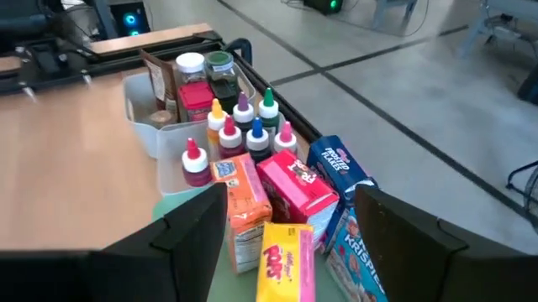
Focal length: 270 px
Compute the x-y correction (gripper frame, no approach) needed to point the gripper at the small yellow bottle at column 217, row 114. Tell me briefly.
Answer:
Shift 7.7 centimeters left and 2.6 centimeters down.
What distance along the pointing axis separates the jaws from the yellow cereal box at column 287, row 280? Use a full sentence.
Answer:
The gripper's remaining advance to be level with the yellow cereal box at column 287, row 280 is 4.9 centimeters.
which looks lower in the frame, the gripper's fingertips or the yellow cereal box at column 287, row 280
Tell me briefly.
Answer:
In the frame, the yellow cereal box at column 287, row 280 appears lower than the gripper's fingertips.
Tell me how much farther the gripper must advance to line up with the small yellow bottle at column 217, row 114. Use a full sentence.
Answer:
Along the tool axis, the small yellow bottle at column 217, row 114 sits beyond the tool tip by 25.2 centimeters.
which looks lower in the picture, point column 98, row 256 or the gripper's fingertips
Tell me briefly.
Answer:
In the picture, point column 98, row 256 appears lower than the gripper's fingertips.
